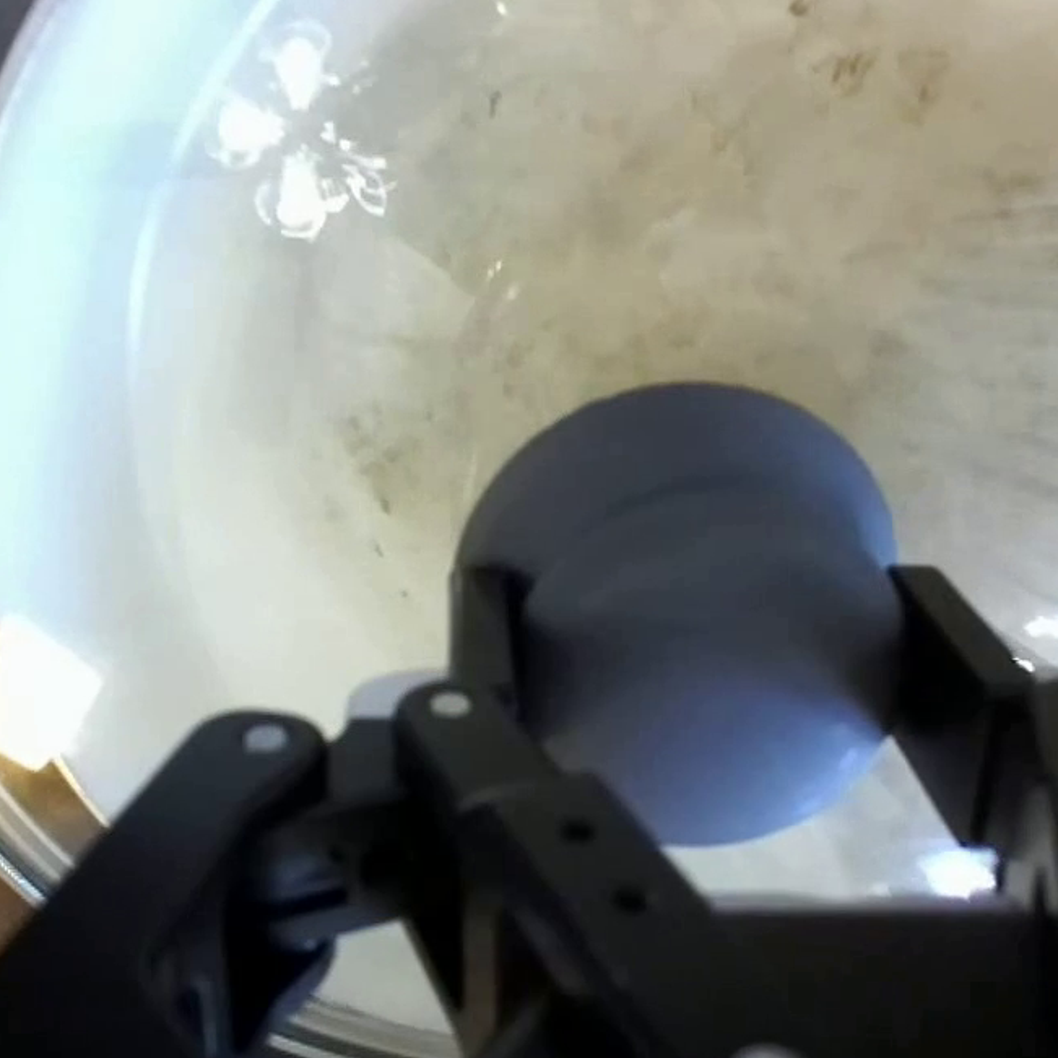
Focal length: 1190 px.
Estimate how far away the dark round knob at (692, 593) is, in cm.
15.5
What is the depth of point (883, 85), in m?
0.234
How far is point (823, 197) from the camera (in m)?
0.244
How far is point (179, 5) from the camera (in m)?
0.229
